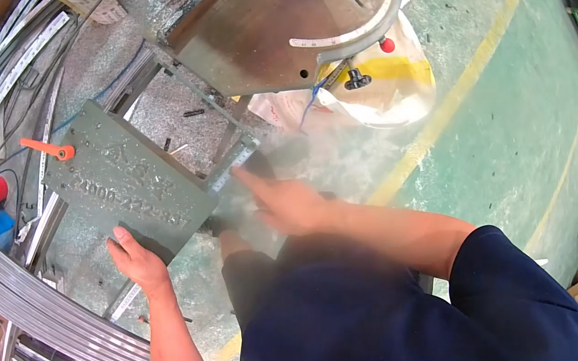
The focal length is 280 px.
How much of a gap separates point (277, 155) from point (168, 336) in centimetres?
99.1

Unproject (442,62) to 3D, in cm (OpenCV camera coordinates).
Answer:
(88.8, -68.7, 133.5)

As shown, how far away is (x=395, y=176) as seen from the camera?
139.7 centimetres

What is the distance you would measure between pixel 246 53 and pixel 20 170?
1298mm

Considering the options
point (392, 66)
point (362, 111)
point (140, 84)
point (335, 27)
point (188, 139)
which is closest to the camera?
point (140, 84)

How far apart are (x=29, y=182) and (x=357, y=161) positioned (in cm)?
162.0

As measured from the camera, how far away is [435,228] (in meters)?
0.36

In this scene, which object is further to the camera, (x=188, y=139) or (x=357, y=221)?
(x=188, y=139)

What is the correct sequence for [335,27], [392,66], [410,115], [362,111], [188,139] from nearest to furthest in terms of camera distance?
1. [335,27]
2. [362,111]
3. [410,115]
4. [392,66]
5. [188,139]

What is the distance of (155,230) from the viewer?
1.340 feet

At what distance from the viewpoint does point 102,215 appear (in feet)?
1.25

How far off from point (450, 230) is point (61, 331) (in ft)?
2.60

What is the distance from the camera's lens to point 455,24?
127.8cm

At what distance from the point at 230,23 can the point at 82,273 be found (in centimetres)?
138.7

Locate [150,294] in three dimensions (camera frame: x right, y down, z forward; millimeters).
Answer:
(-216, 177, 376)

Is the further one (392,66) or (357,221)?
(392,66)

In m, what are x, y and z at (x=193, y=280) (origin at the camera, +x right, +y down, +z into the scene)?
(-0.469, 0.496, 1.277)

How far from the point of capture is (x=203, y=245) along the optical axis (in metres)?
1.25

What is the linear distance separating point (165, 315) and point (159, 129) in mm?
917

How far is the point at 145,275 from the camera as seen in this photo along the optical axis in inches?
14.85

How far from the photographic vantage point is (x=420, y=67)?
2.345 ft

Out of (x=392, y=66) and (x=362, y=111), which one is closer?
(x=362, y=111)

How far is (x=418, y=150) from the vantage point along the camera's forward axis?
4.692 feet
